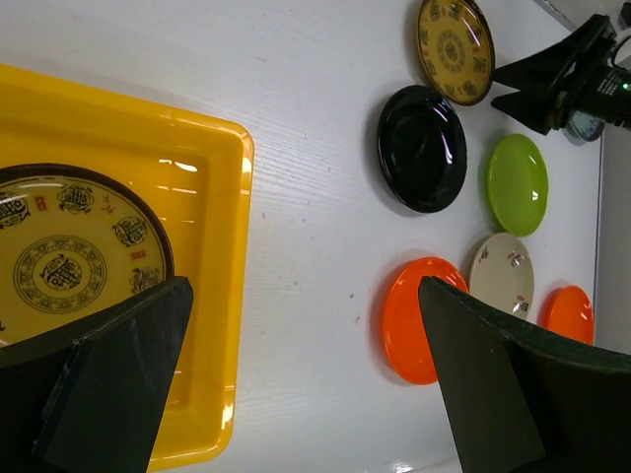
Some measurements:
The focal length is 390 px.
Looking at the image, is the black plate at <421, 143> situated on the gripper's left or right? Right.
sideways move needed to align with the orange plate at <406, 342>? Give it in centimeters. 10.9 centimeters to the right.
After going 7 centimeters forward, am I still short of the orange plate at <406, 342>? Yes.
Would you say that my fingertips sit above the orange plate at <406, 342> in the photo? Yes.
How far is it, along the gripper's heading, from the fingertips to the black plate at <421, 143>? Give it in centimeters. About 30.4 centimeters.
